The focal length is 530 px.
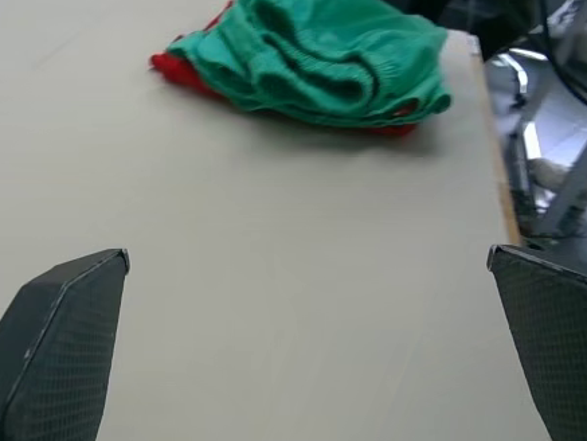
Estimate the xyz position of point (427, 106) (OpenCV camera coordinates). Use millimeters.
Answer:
(94, -80, 379)

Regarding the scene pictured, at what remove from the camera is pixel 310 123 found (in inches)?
15.38

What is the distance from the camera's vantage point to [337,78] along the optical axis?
36.2 cm

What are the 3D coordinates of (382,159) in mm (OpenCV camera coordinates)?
(60, -42, 370)

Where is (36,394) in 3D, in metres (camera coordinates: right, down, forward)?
(-0.030, 0.020, 0.060)

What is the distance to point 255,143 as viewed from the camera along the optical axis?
360mm

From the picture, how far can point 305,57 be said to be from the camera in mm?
371

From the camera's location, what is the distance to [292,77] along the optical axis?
357 mm

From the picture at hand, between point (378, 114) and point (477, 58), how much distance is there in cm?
21.8

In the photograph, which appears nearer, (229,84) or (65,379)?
(65,379)

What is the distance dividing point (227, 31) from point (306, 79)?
7.1 centimetres

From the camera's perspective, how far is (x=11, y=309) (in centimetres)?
6.8

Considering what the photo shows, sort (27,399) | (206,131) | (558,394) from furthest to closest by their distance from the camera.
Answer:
1. (206,131)
2. (558,394)
3. (27,399)

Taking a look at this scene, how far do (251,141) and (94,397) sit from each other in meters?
0.295

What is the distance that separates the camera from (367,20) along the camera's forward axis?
0.436 m

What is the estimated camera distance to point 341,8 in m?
0.432

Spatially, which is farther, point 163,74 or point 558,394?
point 163,74

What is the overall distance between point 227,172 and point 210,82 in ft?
0.292

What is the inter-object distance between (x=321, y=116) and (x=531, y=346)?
0.299 meters

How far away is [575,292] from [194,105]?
13.44 inches

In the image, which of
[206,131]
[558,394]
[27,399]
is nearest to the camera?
[27,399]

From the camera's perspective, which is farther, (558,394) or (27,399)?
(558,394)

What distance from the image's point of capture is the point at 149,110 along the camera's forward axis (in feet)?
1.223
